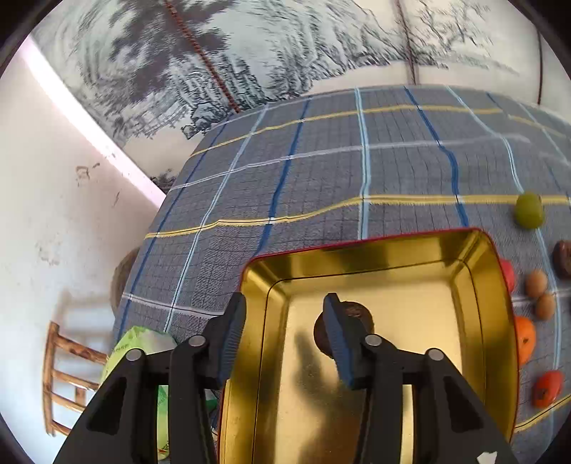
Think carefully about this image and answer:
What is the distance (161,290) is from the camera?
0.808 ft

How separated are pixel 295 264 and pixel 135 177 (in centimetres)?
91.6

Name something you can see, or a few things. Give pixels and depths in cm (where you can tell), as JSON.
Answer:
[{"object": "gold tin tray", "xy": [358, 246], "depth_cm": 13.2}, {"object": "dark brown round fruit", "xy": [360, 318]}, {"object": "wooden chair", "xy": [50, 372]}, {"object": "tangerine", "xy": [525, 339]}, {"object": "green packet", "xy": [143, 343], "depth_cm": 14.9}]

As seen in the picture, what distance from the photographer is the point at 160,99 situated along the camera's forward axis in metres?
0.473

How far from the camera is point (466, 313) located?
117mm

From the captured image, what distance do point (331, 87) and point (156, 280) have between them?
571 mm

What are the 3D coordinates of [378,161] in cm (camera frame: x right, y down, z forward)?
(11.0, -9.6, 22.9)

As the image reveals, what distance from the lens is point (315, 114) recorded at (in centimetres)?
34.3

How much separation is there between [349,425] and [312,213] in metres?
0.195

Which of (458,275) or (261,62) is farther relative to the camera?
(261,62)

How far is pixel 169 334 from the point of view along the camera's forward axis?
0.203m

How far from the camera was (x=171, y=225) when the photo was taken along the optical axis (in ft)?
1.030

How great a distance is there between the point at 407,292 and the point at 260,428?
0.507 ft

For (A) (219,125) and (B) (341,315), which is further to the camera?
(A) (219,125)

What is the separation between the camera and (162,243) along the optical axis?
0.975 feet

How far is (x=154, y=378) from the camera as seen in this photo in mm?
61

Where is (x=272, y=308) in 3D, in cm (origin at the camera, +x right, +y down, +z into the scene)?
(-0.9, 5.2, 16.9)

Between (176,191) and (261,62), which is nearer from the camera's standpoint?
(176,191)
